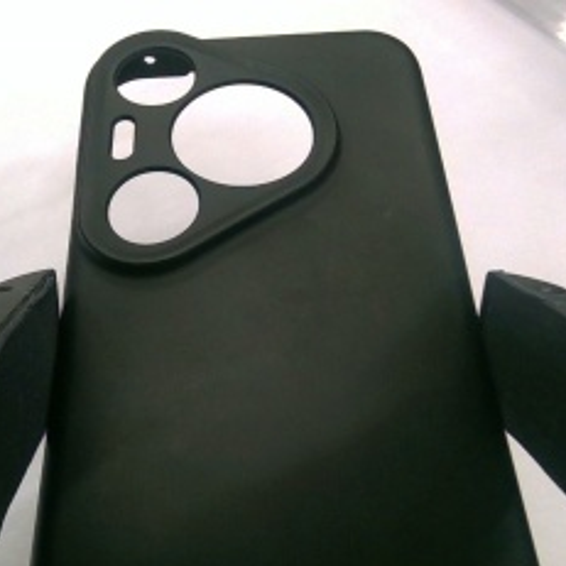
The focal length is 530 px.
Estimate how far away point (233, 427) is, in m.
0.086
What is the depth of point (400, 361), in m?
0.089
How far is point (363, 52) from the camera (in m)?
0.118
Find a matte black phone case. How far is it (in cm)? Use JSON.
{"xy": [280, 454], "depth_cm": 8.4}
